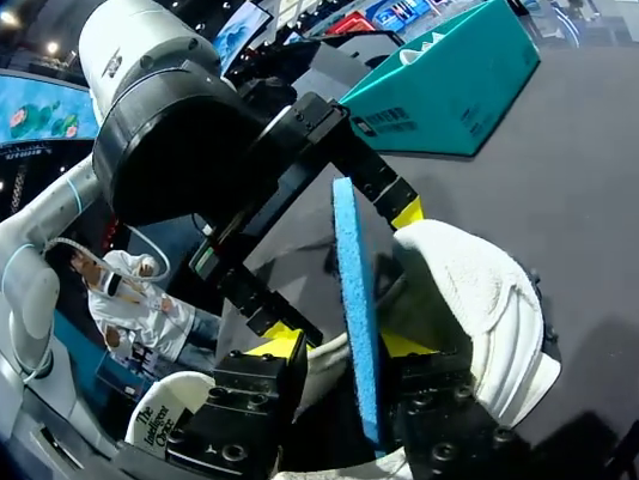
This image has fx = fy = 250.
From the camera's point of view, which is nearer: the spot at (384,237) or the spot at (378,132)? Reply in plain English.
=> The spot at (384,237), it seems.
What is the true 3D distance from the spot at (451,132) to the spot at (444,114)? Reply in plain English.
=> Approximately 29 mm.
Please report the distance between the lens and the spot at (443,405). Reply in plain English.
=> 58 mm or so.
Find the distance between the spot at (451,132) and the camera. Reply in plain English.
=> 264 mm.
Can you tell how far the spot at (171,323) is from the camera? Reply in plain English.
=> I'd say 1194 mm.
